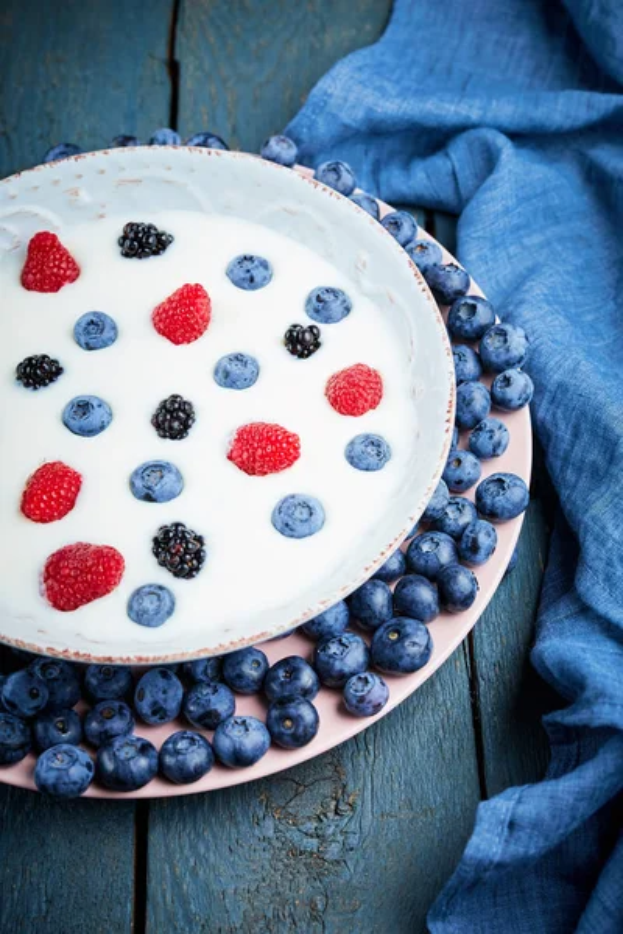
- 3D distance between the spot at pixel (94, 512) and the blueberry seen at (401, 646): 9 cm
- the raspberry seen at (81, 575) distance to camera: 42 cm
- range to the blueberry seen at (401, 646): 44 cm
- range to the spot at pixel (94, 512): 43 cm
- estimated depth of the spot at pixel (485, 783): 47 cm
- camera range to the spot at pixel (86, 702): 44 cm
